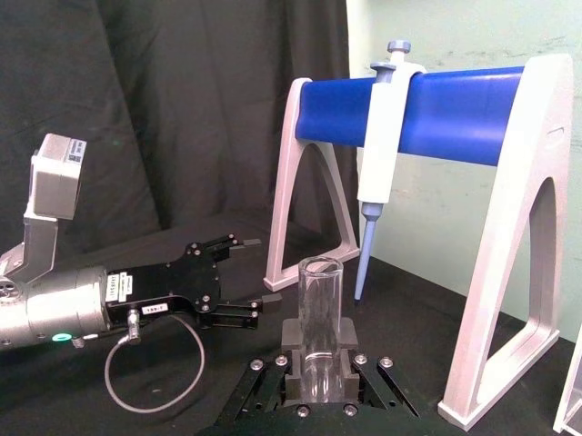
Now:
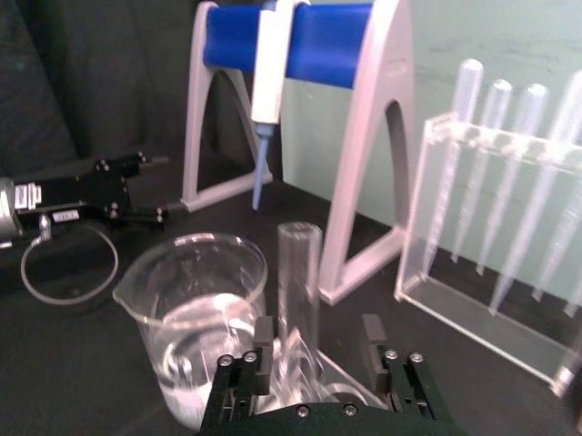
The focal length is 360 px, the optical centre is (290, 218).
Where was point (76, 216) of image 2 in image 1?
[165, 309]
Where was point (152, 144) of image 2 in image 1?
[229, 214]
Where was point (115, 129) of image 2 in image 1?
[195, 200]
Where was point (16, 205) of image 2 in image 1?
[107, 297]
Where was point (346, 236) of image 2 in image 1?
[487, 345]
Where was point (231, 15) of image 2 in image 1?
[329, 90]
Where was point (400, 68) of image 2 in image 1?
[558, 139]
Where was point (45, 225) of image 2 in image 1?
[133, 321]
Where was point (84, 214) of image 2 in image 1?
[173, 306]
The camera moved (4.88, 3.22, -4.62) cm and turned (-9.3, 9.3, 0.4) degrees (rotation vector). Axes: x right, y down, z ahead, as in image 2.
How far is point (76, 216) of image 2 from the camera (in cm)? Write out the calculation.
In image 1: (165, 309)
Lens distortion: small
Corrected for the turn = (165, 309) rotated by (9.3, -9.3, -0.4) degrees = (100, 254)
Parallax in y = 254 - 216 = 38 px
Pixels from centre = 254 - 218 = 36 px
Depth = (focal length * move down - pixels from centre * move ahead) / parallax = (360 * 3.22 - 36 * (-4.62)) / 38 = (1159.2 - (-166.32)) / 38 = 1325.52 / 38 = 34.9 cm
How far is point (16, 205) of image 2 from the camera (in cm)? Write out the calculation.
In image 1: (107, 297)
Lens distortion: small
Corrected for the turn = (107, 297) rotated by (9.3, -9.3, -0.4) degrees = (32, 244)
Parallax in y = 244 - 205 = 39 px
Pixels from centre = 244 - 218 = 26 px
Depth = (focal length * move down - pixels from centre * move ahead) / parallax = (360 * 3.22 - 26 * (-4.62)) / 39 = (1159.2 - (-120.12)) / 39 = 1279.32 / 39 = 32.8 cm
